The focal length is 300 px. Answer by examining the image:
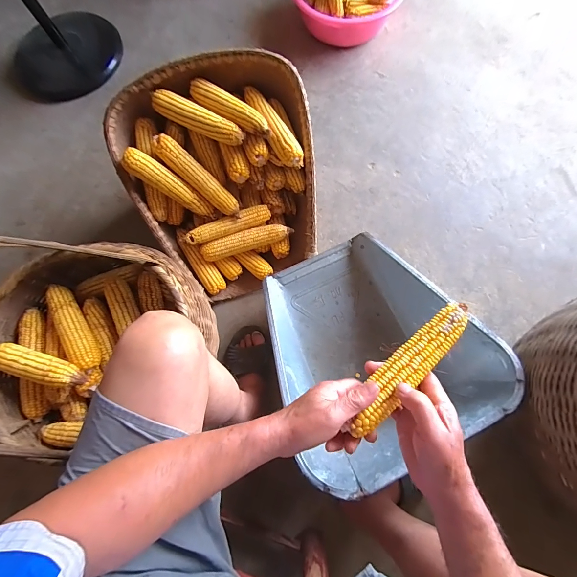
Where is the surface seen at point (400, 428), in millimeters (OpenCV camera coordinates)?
(140, 176, 383)

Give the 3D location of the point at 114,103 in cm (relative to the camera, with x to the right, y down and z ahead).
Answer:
(-35.8, -38.1, 62.8)

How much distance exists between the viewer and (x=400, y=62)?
39.91 inches

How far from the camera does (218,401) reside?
455mm

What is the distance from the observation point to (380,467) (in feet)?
1.73

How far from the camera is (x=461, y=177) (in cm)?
90.7

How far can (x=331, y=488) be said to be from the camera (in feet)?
1.67

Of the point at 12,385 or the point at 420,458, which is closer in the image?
the point at 420,458

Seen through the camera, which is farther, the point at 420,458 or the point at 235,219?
the point at 235,219

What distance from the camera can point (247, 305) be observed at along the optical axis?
83.5cm

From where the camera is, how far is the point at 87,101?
3.152 feet

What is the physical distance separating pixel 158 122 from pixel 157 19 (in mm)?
666

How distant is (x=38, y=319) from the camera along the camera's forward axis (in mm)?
624

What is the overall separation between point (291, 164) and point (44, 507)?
2.143 ft

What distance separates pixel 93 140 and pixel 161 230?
51.9 centimetres

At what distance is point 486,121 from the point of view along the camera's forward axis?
95.3cm

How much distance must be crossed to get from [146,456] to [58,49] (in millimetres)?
1258

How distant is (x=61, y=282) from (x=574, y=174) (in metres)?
1.39

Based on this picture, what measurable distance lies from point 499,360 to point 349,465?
34.5cm

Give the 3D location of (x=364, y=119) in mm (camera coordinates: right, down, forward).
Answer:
(240, -533, 963)

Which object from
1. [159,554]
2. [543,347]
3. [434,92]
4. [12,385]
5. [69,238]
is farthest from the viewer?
[434,92]

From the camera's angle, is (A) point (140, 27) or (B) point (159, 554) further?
(A) point (140, 27)

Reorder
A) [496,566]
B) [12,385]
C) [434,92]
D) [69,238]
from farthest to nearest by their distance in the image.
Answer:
[434,92] > [69,238] > [12,385] > [496,566]
